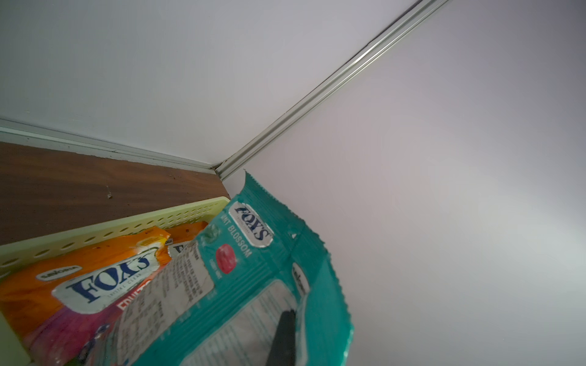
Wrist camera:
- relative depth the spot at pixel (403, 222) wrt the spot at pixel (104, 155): 20.1 centimeters.
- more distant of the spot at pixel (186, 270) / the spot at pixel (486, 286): The spot at pixel (486, 286).
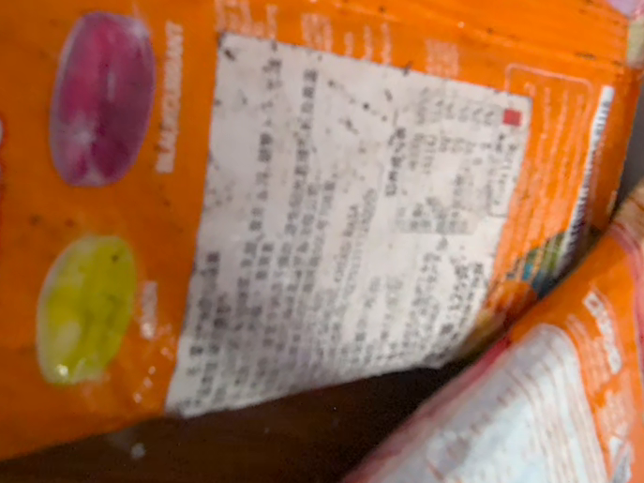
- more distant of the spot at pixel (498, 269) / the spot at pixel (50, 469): The spot at pixel (498, 269).
